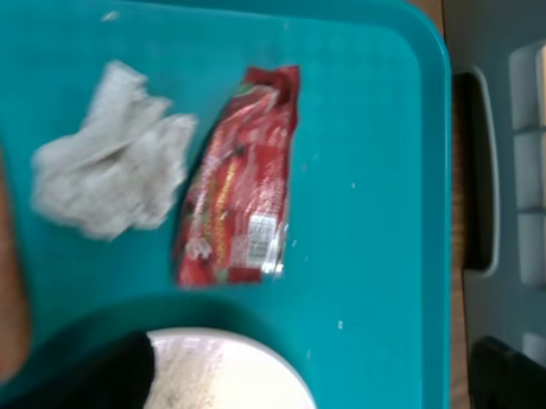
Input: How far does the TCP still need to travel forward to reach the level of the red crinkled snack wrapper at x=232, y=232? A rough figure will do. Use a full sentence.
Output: Projected onto the approach axis, the distance from the fingertips to the red crinkled snack wrapper at x=232, y=232 comes to 0.12 metres.
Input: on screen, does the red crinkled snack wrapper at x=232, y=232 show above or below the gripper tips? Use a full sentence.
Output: The red crinkled snack wrapper at x=232, y=232 appears above the gripper tips in the image.
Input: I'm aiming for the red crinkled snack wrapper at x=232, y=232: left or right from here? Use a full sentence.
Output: With the gripper as reference, the red crinkled snack wrapper at x=232, y=232 sits to the left.
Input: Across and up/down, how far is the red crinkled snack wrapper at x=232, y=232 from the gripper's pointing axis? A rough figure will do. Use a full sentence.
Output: The alignment correction needed for the red crinkled snack wrapper at x=232, y=232 in gripper coordinates is 0.05 metres to the left and 0.03 metres down.
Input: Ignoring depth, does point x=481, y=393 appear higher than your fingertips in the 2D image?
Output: No.
